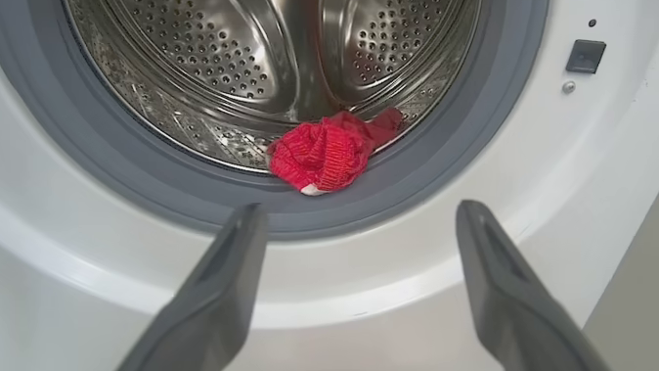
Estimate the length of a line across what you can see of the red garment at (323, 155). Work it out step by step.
Physical size ≈ 11.4 cm
Edges: (269, 171), (398, 133)
Apparent size = √((398 − 269)² + (171 − 133)²) = 134 px
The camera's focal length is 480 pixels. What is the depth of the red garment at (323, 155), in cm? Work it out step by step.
Distance from the camera = focal length × physical size / apparent size = 480 × 11.4 / 134 = 40.8 cm
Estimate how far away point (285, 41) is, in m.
0.658
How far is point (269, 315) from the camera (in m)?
0.406
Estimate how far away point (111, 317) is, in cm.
37.7
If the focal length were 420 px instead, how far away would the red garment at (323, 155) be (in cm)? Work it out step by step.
Distance from the camera = focal length × physical size / apparent size = 420 × 11.4 / 134 = 35.7 cm
